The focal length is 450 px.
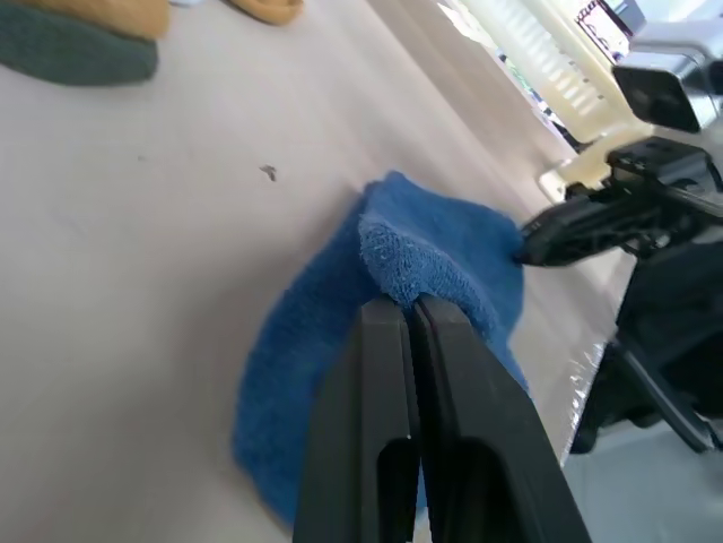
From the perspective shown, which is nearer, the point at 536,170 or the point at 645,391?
the point at 536,170

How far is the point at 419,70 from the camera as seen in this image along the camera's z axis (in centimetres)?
37.7

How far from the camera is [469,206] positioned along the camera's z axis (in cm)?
23.3

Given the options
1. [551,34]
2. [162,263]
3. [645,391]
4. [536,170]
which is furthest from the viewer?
[645,391]

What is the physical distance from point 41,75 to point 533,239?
21.4 cm

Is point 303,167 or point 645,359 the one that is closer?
point 303,167

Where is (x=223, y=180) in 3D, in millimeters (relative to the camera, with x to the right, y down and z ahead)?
(-51, -35, 164)

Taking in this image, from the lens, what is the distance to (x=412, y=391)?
66 mm

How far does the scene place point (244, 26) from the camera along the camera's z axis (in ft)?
0.768

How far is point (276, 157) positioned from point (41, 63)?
85 millimetres

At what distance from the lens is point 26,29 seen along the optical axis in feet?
0.454

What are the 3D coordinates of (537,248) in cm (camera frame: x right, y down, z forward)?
(8.8, -1.4, 22.3)

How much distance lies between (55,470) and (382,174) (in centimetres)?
18.9

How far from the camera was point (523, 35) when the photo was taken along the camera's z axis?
0.361 meters

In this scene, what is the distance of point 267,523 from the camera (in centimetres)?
10.7

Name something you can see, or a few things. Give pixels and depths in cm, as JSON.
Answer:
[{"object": "sock", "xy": [441, 259], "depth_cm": 10.8}]

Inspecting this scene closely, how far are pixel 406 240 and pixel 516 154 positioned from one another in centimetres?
36.0

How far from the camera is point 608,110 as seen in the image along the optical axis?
1.149 feet
